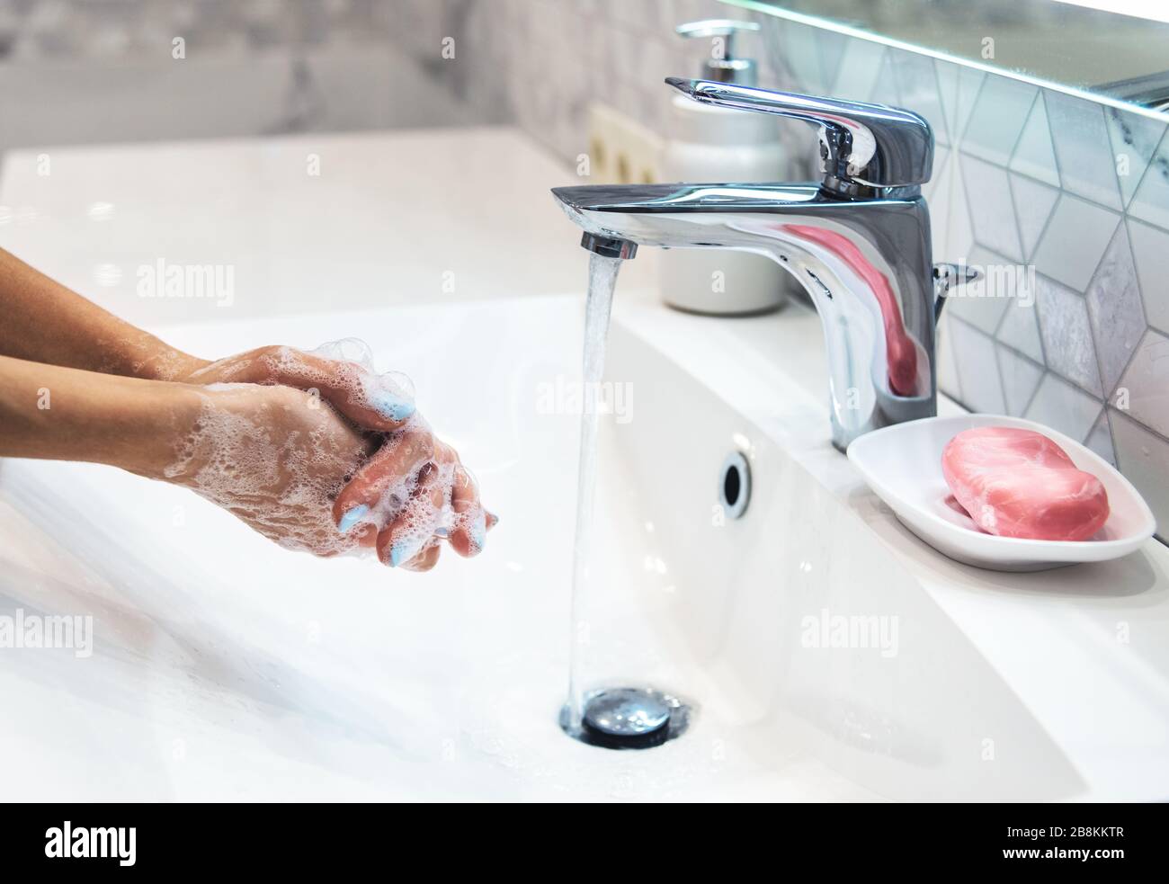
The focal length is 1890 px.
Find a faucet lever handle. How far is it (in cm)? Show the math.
Location: (841, 133)
Edges: (667, 77), (932, 166)
Size in the image = sqrt((932 - 667)^2 + (166 - 77)^2) = 280 px
True size ≈ 11.6 cm
Depth = focal length * true size / size in the image = 1890 * 11.6 / 280 = 78.3 cm
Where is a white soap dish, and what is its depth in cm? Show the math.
Location: (954, 529)
Edges: (849, 459), (1148, 538)
Size in the image = sqrt((1148 - 849)^2 + (538 - 459)^2) = 309 px
True size ≈ 12.4 cm
Depth = focal length * true size / size in the image = 1890 * 12.4 / 309 = 75.8 cm
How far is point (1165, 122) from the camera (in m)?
0.740
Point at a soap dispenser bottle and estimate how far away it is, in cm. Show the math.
Location: (721, 162)
Edges: (719, 19), (724, 314)
Size in the image = sqrt((724 - 719)^2 + (314 - 19)^2) = 295 px
True size ≈ 15.6 cm
Depth = focal length * true size / size in the image = 1890 * 15.6 / 295 = 99.9 cm
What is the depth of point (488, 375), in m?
1.036
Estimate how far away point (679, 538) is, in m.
0.951
